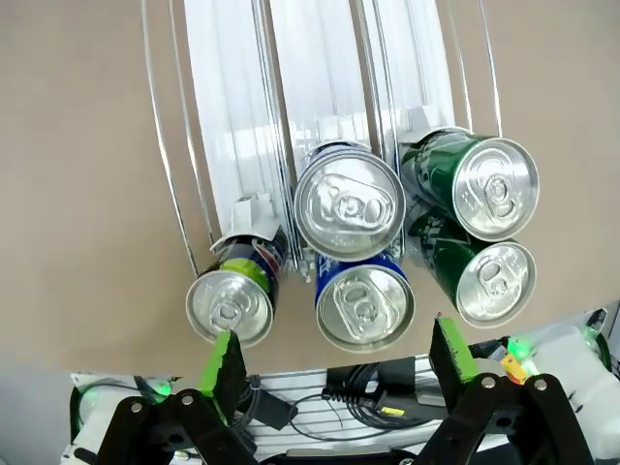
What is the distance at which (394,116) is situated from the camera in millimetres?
274

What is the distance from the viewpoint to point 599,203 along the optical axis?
29.8cm

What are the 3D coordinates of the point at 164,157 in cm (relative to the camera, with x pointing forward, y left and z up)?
(29.0, 13.0, 7.1)

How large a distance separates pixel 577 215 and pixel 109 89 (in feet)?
1.610

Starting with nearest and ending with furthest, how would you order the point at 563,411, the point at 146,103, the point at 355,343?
the point at 563,411, the point at 355,343, the point at 146,103

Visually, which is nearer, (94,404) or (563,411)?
(563,411)

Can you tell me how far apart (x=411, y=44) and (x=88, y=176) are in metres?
0.321

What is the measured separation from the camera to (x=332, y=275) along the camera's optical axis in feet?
0.557

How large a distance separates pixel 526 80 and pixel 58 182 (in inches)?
18.66

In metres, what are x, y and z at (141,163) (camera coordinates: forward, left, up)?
(0.291, 0.153, 0.067)

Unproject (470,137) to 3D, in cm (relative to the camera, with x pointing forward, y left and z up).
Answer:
(17.5, -8.9, 5.5)

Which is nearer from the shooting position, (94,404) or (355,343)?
(355,343)

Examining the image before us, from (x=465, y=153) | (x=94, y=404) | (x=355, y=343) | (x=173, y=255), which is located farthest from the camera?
(x=94, y=404)

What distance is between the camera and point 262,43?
0.835 feet

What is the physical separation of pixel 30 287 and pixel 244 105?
0.349 m

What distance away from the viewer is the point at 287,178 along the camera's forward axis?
290mm

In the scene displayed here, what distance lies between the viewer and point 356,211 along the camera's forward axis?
15.7cm

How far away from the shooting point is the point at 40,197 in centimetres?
30.1

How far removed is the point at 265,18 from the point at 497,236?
0.238 meters

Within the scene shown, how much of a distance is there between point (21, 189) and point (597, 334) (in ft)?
3.101

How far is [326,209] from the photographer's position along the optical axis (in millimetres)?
157

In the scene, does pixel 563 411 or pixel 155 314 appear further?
pixel 155 314

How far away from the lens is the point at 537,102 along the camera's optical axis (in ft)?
0.881
